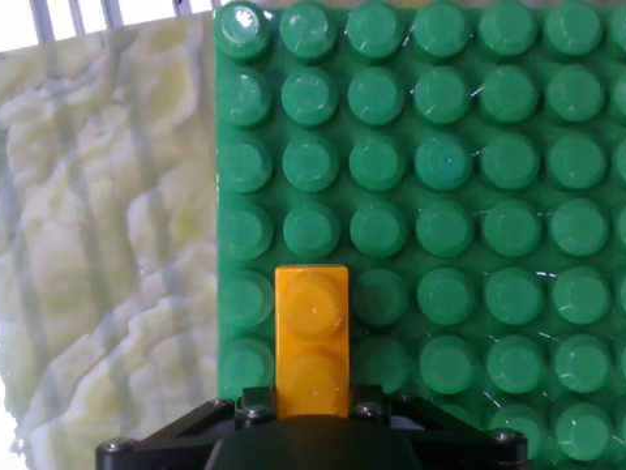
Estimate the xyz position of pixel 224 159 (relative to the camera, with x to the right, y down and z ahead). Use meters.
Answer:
(-0.033, -0.028, 0.221)

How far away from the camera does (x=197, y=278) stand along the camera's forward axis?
0.34 meters

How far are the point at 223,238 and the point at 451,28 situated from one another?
4.66 inches

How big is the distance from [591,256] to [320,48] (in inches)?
5.19

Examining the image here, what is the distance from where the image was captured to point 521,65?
0.23 metres

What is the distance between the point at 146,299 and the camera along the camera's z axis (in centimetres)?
33.8

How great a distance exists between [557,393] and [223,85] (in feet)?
0.57

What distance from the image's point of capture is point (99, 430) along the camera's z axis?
1.109 ft

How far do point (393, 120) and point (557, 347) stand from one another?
0.11 metres

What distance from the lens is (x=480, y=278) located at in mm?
226

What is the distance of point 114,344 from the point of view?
33.8 cm

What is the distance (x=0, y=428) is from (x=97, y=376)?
0.06 metres

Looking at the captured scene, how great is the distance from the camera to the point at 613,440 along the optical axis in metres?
0.22

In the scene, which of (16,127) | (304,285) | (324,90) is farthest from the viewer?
(16,127)

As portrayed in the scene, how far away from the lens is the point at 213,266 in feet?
1.11

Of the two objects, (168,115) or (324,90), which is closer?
(324,90)

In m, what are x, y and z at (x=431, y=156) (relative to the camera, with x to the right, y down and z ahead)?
(0.045, -0.030, 0.224)

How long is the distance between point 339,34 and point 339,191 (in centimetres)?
6.2

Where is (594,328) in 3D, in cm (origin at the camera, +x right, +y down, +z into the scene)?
(10.9, 3.6, 22.7)

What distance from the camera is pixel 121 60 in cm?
33.7

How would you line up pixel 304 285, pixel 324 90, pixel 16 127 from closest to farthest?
pixel 304 285 → pixel 324 90 → pixel 16 127

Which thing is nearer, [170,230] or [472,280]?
[472,280]

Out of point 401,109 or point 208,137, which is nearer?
point 401,109
